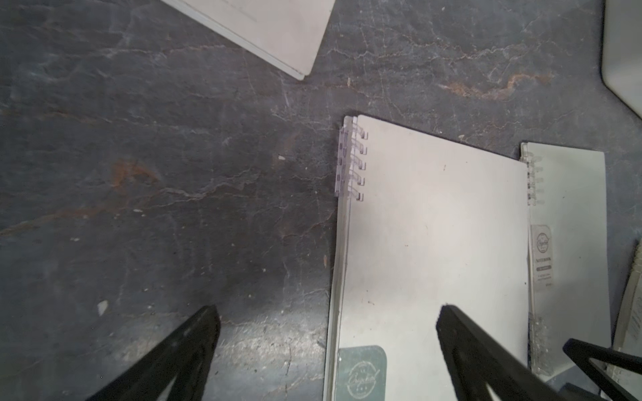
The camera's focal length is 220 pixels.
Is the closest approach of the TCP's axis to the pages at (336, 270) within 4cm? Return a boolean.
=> True
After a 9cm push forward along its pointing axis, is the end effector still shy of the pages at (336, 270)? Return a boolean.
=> False
